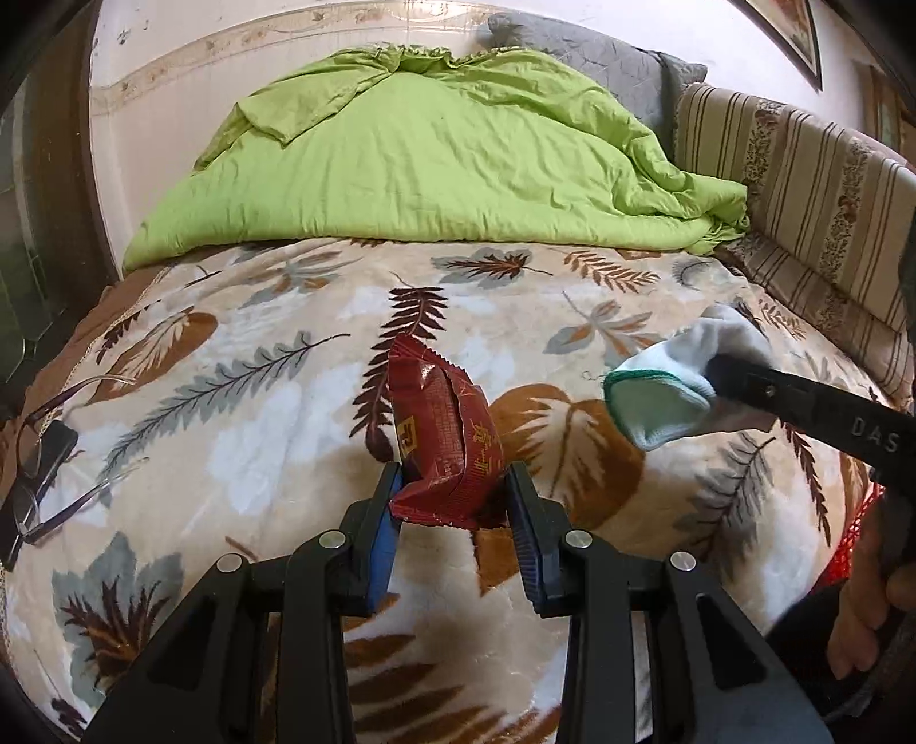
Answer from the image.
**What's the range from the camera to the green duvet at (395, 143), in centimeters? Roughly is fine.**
47 centimeters

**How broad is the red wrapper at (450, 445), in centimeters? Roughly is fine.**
3 centimeters

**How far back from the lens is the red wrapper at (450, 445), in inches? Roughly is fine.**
4 inches

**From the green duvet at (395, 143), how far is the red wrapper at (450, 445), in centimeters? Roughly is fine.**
55 centimeters

